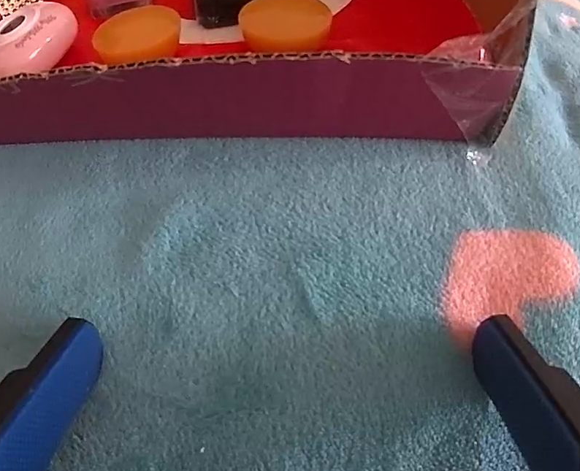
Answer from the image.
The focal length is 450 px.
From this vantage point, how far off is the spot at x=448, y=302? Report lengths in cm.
It's 11.6 centimetres away.
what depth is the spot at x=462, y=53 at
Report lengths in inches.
Approximately 4.1 inches.
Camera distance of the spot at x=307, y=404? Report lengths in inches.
Around 4.0 inches.
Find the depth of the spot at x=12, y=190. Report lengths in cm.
I'd say 14.0 centimetres.
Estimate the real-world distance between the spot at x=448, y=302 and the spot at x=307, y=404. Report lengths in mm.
About 46 millimetres, straight-line.
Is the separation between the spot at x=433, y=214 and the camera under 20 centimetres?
yes
